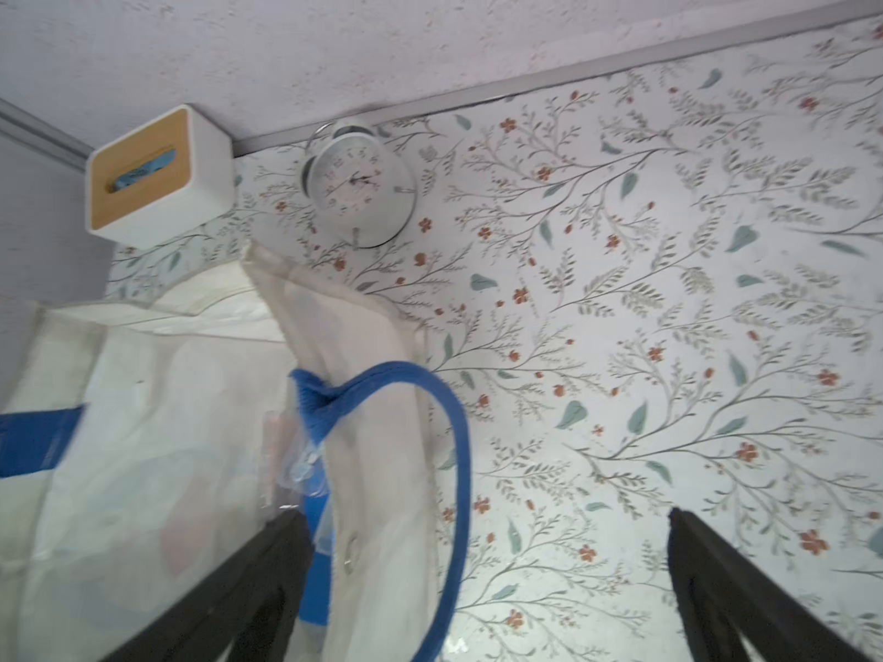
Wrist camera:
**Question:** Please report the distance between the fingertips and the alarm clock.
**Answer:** It's 15.9 inches.

